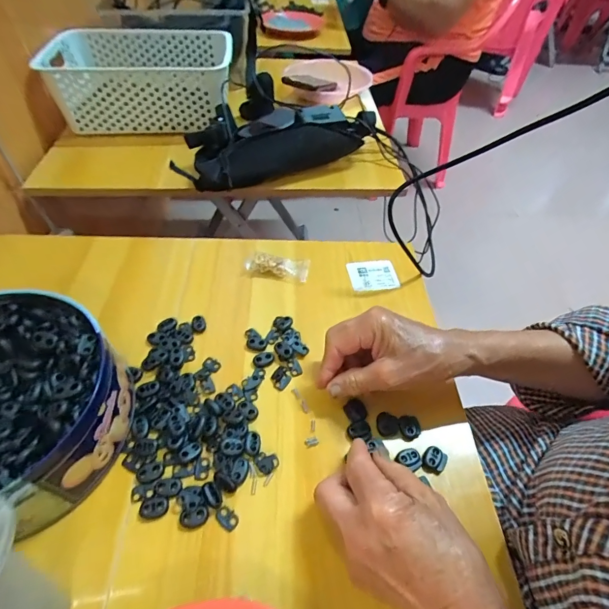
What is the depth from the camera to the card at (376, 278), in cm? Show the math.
Edge pixels: (349, 278), (396, 274)
Real size across the view ≈ 6.1 cm
Size in the image = √((396 - 349)² + (278 - 274)²) = 47 px
Focal length ≈ 380 px
Depth = focal length × real size / size in the image = 380 × 6.1 / 47 = 49.3 cm
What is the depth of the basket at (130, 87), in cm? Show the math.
Edge pixels: (28, 63), (231, 63)
Real size across the view ≈ 39.0 cm
Size in the image = 231 - 28 = 203 px
Depth = focal length × real size / size in the image = 380 × 39.0 / 203 = 73.0 cm
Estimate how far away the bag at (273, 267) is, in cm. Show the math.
Edge pixels: (245, 262), (308, 272)
Real size across the view ≈ 8.0 cm
Size in the image = √((308 - 245)² + (272 - 262)²) = 64 px
Depth = focal length × real size / size in the image = 380 × 8.0 / 64 = 47.5 cm
